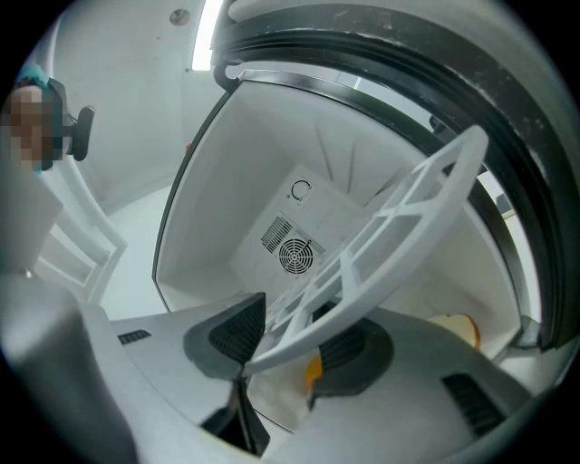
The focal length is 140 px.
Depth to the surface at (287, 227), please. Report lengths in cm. Approximately 31.4 centimetres.
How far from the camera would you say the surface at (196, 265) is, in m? Approximately 0.274 metres.
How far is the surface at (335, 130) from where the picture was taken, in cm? Approximately 9.6 centimetres.
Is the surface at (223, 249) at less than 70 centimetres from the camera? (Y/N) Y.
